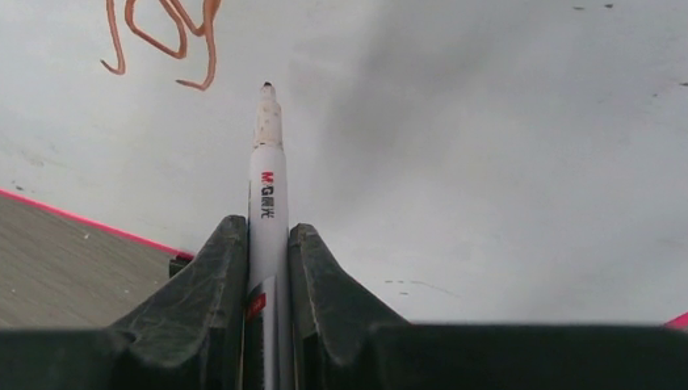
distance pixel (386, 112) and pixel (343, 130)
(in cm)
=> 2 cm
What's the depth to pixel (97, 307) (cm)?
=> 41 cm
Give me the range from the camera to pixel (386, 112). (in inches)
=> 8 in
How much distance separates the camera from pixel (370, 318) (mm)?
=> 85 mm
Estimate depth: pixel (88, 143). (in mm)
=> 276 mm
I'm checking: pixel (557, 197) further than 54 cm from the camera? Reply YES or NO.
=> NO
